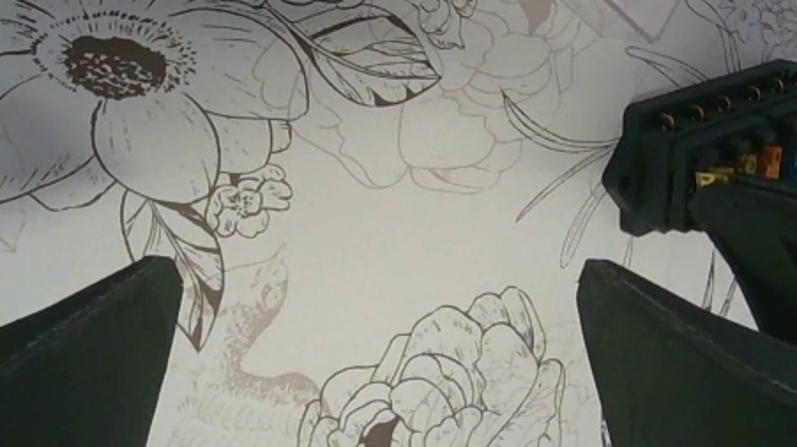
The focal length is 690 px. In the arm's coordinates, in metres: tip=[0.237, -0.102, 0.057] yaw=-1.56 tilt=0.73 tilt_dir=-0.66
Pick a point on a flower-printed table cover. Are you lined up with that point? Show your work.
Flower-printed table cover: pixel (220, 16)
Where the gripper would land, going straight down: (267, 198)
Error right in the image ≈ -0.010 m
Error up in the image ≈ 0.050 m
Image right, in the arm's axes = (cos(yaw), sin(yaw)) = (cos(-1.56), sin(-1.56)) = (0.011, -1.000)
Image up, in the arm's axes = (-sin(yaw), cos(yaw)) = (1.000, 0.011)
Move = error right * image right + error up * image up = -0.010 * (0.011, -1.000) + 0.050 * (1.000, 0.011) = (0.050, 0.011) m
Target = tip + move = (0.237, -0.102) + (0.050, 0.011) = (0.287, -0.091) m
Length of the move = sqrt(0.050^2 + 0.011^2) = 0.051 m
Lined up (within 0.02 m)? 0.051 >= 0.02, so no
